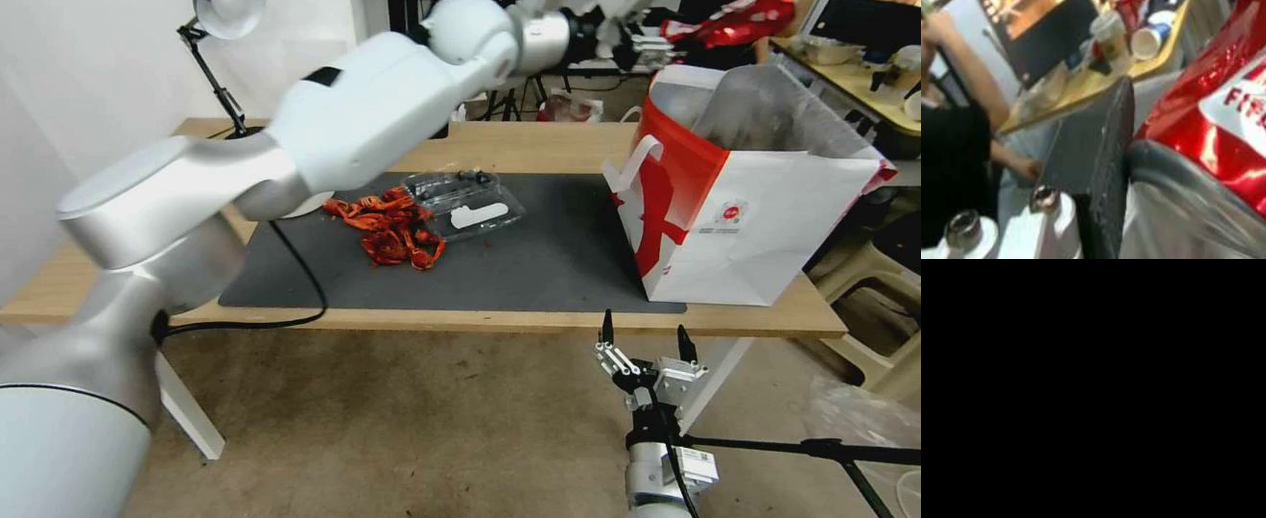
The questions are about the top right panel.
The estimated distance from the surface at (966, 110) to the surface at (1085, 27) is 0.47 metres.
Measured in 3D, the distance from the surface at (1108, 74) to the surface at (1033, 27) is 0.25 metres.
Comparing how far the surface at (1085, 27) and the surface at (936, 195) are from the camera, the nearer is the surface at (1085, 27).
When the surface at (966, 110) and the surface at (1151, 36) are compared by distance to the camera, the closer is the surface at (1151, 36).
